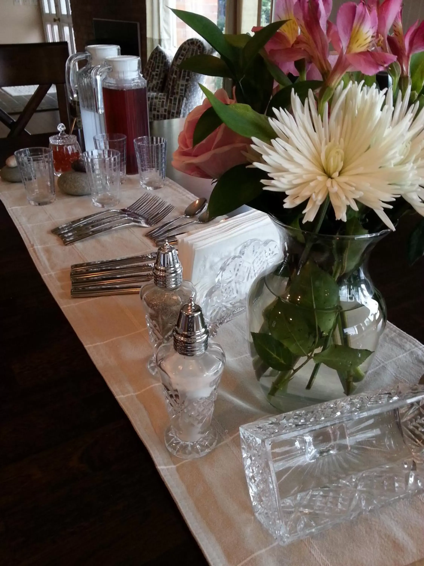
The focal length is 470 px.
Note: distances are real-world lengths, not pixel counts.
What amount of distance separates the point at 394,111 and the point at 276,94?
0.26 feet

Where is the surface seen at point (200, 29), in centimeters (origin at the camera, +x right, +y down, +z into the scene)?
(-1, -17, 31)

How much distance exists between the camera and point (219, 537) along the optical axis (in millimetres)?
340

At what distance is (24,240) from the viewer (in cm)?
76

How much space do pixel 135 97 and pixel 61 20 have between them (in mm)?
5131

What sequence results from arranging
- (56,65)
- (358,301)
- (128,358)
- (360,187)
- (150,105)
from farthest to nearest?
1. (150,105)
2. (56,65)
3. (128,358)
4. (358,301)
5. (360,187)

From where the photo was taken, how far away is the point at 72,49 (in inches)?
196

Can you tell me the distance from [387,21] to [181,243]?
0.31 meters

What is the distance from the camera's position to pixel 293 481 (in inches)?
14.1

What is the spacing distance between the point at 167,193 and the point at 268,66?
24.3 inches

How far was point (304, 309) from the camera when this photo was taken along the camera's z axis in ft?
1.24

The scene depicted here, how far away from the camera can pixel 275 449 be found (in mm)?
368

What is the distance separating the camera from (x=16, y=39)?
5.75m

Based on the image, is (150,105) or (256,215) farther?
(150,105)

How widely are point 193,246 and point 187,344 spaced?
0.61ft

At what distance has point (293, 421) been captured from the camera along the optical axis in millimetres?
379

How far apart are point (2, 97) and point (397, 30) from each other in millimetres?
5418

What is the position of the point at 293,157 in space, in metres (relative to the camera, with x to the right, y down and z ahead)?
(0.05, -0.07, 0.28)

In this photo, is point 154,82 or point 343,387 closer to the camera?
point 343,387

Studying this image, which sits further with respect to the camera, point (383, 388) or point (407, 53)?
point (383, 388)

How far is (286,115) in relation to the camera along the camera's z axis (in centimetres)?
29

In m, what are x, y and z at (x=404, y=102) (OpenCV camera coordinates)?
(0.12, -0.11, 0.30)

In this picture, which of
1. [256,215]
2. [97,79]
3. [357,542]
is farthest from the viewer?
[97,79]
